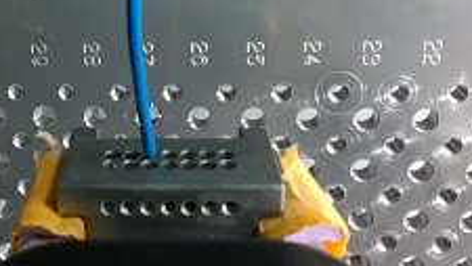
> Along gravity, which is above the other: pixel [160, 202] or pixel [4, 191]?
Pixel [160, 202] is higher.
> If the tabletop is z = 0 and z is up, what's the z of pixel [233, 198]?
It's 11.5 cm up.
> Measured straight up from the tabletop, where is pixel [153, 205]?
Its height is 11.6 cm.
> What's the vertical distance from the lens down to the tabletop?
The camera is at 22.1 cm.
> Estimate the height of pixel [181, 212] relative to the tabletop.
It's 11.6 cm up.
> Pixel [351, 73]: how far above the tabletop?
Its height is 0.0 cm.
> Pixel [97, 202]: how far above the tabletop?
It's 11.6 cm up.
